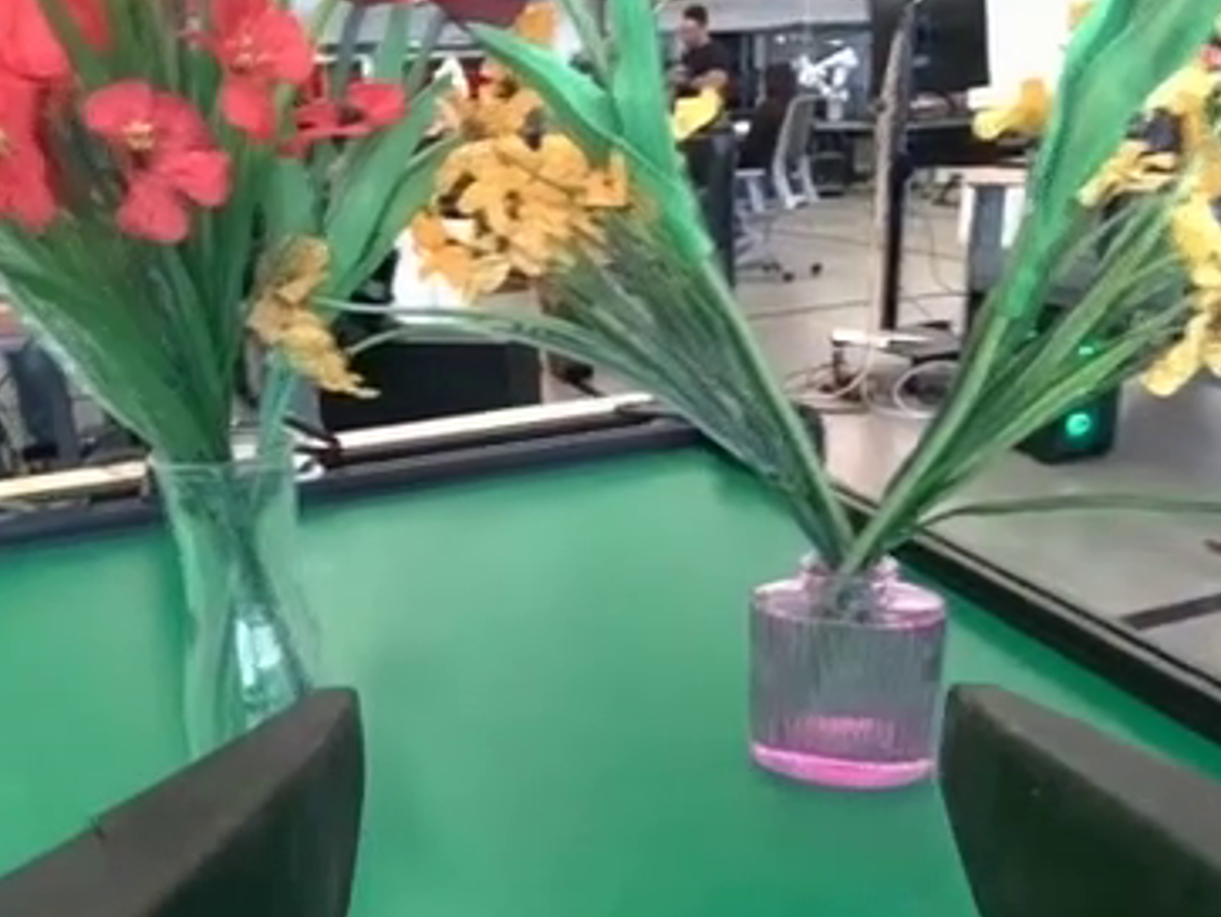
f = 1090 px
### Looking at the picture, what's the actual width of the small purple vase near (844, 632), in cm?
6.6 cm

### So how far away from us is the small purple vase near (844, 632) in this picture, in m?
0.381 m

